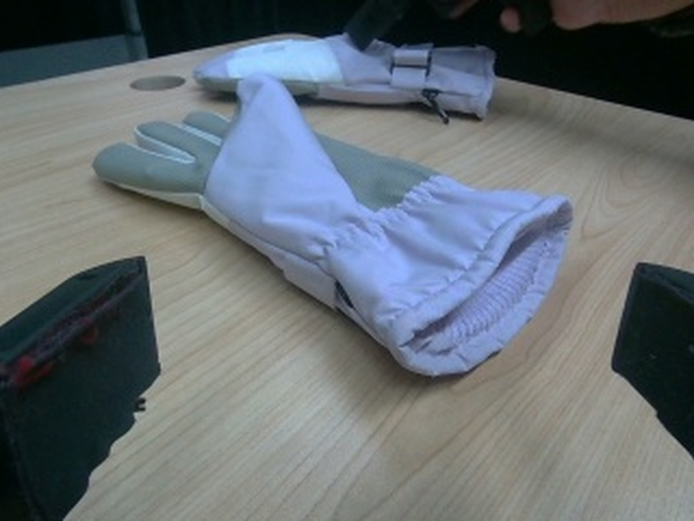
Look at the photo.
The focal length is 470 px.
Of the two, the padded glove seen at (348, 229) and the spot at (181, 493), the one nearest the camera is the spot at (181, 493).
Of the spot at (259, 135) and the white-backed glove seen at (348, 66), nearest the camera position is the spot at (259, 135).
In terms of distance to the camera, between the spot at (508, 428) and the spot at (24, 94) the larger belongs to the spot at (24, 94).
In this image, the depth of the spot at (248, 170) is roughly 21 centimeters.
